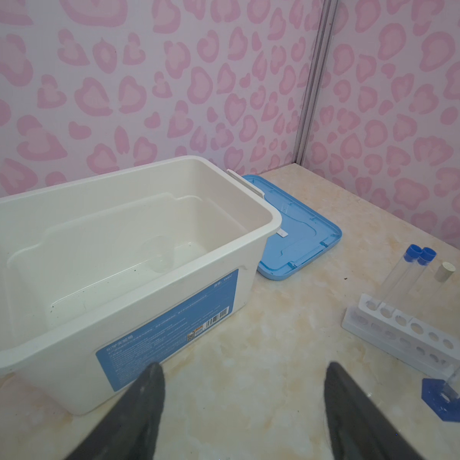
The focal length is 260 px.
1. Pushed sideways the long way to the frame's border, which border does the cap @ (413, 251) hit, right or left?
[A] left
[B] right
[A] left
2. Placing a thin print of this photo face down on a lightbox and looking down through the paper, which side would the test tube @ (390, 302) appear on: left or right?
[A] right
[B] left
[B] left
